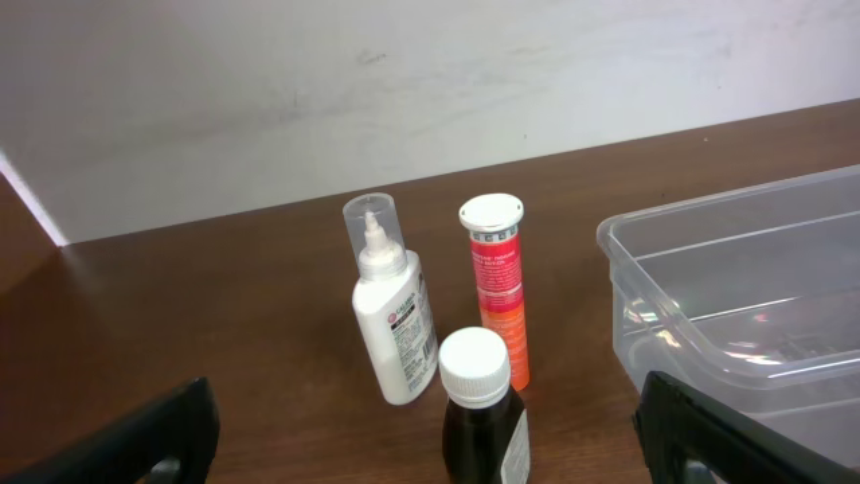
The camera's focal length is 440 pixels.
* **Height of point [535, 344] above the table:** 0.0 in
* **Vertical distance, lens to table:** 9.7 in
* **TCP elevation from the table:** 6.7 in
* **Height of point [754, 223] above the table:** 3.0 in
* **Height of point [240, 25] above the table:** 9.2 in
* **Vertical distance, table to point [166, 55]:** 8.6 in
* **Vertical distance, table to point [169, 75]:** 7.7 in
